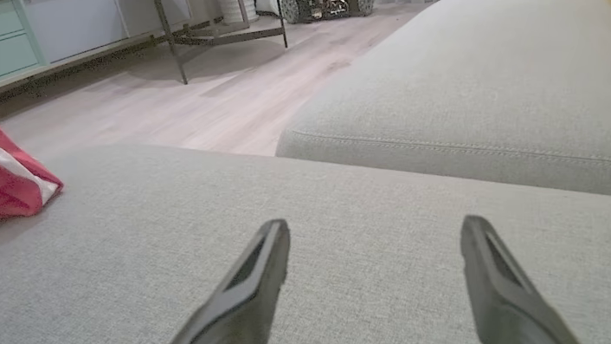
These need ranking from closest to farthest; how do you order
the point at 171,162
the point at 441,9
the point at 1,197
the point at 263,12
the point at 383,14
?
the point at 1,197
the point at 171,162
the point at 441,9
the point at 383,14
the point at 263,12

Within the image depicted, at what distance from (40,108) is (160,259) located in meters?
2.215

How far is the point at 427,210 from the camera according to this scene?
0.329 m

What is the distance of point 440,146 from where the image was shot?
52.2 centimetres

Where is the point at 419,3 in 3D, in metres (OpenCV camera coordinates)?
(0.948, -1.410, 3.537)

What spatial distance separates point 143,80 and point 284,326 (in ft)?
7.728

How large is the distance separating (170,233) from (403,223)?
0.603 feet

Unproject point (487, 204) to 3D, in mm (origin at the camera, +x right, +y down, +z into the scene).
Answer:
(146, 25, 326)

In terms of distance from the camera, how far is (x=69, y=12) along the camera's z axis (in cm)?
229.4

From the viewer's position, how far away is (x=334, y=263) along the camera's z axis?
28.2 cm

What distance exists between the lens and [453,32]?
883mm

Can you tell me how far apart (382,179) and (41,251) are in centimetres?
28.8

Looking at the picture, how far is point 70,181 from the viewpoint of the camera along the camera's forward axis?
0.493 meters

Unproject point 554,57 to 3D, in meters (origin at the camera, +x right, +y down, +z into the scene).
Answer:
(0.404, -0.188, 0.654)

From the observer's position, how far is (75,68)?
2.780m

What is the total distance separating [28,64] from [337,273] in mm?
2343

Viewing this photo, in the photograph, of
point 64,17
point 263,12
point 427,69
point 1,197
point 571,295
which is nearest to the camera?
point 571,295

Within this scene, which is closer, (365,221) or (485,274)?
(485,274)

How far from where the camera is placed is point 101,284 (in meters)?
0.311

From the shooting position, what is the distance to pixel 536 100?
531 mm

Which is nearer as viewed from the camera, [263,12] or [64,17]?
[64,17]

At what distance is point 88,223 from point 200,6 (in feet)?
10.974
